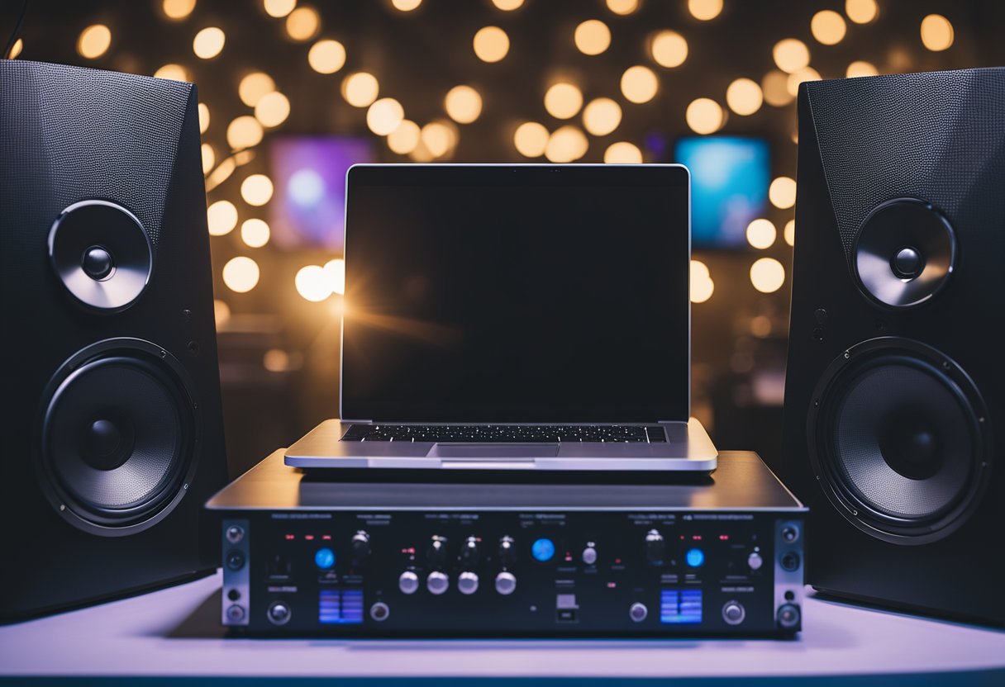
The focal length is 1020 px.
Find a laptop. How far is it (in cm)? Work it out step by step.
Location: (515, 321)
Edges: (343, 337), (689, 306)
Apparent size = √((689 − 343)² + (337 − 306)²) = 347 px
Physical size ≈ 34.5 cm
Depth = focal length × physical size / apparent size = 1020 × 34.5 / 347 = 101.4 cm
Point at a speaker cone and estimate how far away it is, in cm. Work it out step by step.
Location: (898, 440)
Edges: (866, 342), (933, 538)
Apparent size = √((933 − 866)² + (538 − 342)²) = 207 px
Physical size ≈ 17.1 cm
Depth = focal length × physical size / apparent size = 1020 × 17.1 / 207 = 84.3 cm
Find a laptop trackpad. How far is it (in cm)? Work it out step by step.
Location: (493, 451)
Edges: (426, 454), (558, 450)
Apparent size = √((558 − 426)² + (454 − 450)²) = 132 px
Physical size ≈ 11.4 cm
Depth = focal length × physical size / apparent size = 1020 × 11.4 / 132 = 88.1 cm
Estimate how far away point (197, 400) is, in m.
0.910
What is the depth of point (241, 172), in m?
1.127
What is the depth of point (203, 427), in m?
0.917
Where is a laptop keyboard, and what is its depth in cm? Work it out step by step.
Location: (505, 434)
Edges: (345, 434), (664, 434)
Apparent size = 664 − 345 = 319 px
Physical size ≈ 29.9 cm
Depth = focal length × physical size / apparent size = 1020 × 29.9 / 319 = 95.6 cm
